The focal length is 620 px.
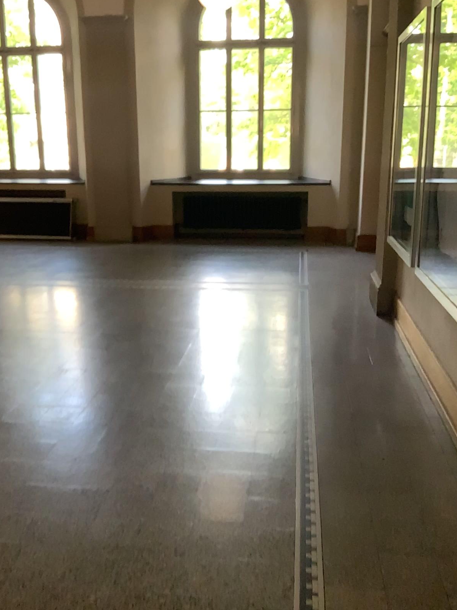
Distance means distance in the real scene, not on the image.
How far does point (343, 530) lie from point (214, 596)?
24.1 inches

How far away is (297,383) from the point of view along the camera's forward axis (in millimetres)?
3838

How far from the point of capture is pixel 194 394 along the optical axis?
3.66 meters

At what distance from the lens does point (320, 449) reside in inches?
119

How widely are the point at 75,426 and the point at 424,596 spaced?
189cm

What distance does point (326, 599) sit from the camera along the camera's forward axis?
2.06 meters

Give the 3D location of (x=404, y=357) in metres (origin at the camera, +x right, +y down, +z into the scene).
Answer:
(1.20, 0.36, 4.29)

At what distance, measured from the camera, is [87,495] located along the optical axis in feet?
8.70

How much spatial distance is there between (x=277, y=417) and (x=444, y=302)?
1.08m

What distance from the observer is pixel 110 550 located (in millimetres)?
2297

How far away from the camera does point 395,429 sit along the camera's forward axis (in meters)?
3.22

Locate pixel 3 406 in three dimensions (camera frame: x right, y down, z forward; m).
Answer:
(-1.28, 0.57, 3.51)

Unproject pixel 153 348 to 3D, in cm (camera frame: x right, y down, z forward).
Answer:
(-54, 31, 443)

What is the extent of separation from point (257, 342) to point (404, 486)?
1970mm

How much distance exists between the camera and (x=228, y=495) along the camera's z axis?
265cm

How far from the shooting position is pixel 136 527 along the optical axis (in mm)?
2435
